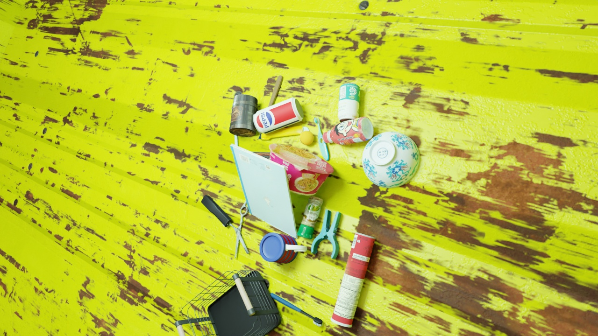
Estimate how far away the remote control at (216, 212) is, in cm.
129.2
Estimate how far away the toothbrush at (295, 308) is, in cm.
109.4
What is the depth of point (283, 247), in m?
1.079
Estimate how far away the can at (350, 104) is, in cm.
113.9
